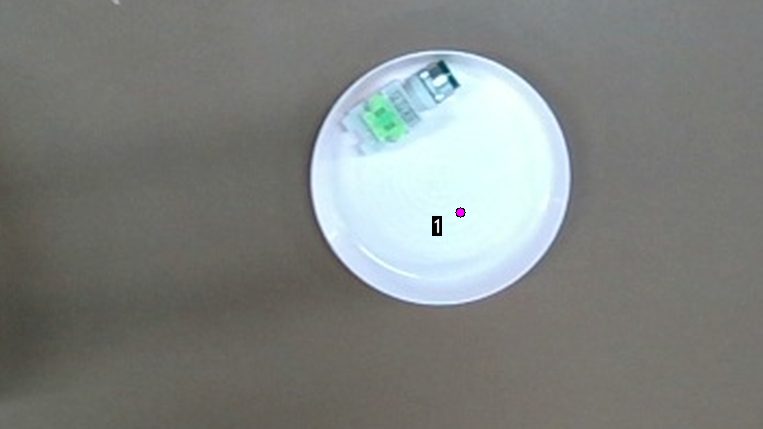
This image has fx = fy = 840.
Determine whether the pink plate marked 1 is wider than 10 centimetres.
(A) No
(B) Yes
(B) Yes
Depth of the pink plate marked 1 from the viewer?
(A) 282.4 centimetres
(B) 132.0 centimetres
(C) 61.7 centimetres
(C) 61.7 centimetres
